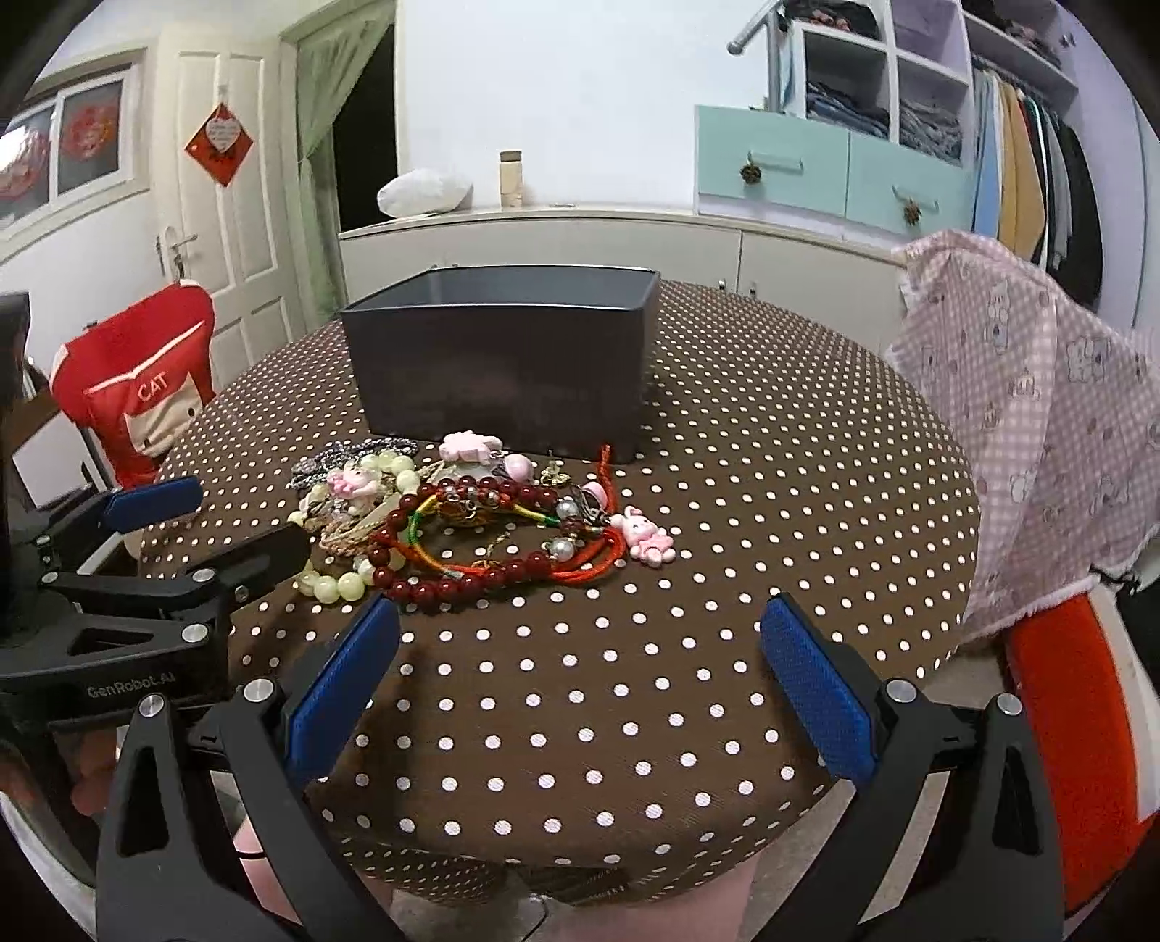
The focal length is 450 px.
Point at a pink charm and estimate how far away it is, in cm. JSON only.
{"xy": [461, 446], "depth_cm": 17.2}
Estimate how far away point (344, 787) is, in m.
0.081
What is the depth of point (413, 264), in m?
1.086
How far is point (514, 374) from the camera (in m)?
0.177
